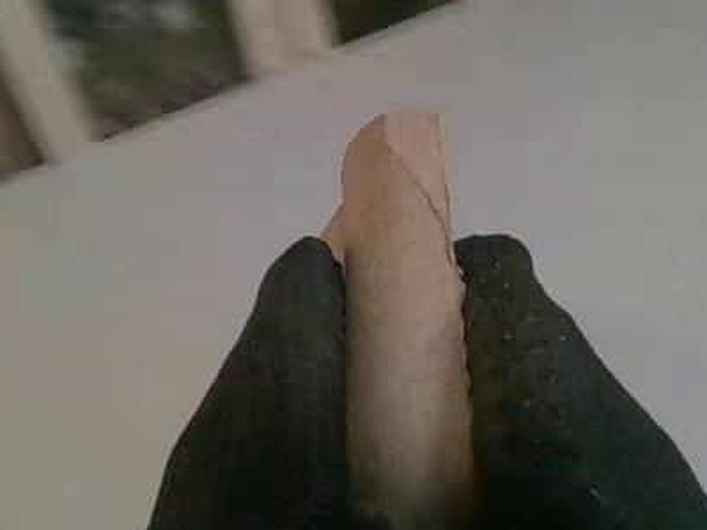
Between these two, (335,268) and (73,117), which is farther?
(73,117)

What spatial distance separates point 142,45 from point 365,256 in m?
0.873

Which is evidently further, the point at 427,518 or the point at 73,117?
the point at 73,117

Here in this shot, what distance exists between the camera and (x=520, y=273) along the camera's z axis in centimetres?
8.0

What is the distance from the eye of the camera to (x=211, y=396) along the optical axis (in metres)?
0.069

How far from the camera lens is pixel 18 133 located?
3.159 ft

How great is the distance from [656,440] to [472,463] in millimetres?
16

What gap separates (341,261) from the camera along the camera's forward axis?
0.305 feet

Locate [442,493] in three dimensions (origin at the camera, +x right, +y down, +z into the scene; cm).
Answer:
(0.8, 2.0, 6.6)

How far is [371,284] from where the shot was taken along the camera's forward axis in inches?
3.29

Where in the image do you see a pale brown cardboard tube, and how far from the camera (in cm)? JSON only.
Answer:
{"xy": [401, 316], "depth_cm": 7.8}

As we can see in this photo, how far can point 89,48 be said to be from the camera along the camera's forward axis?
84.9 centimetres

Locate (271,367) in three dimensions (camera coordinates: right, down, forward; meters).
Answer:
(-0.008, 0.010, 0.069)

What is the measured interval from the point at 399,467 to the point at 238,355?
0.063 feet

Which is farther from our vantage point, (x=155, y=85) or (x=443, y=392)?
(x=155, y=85)

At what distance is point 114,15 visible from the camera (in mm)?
845

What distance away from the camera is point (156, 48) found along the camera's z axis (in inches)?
34.79
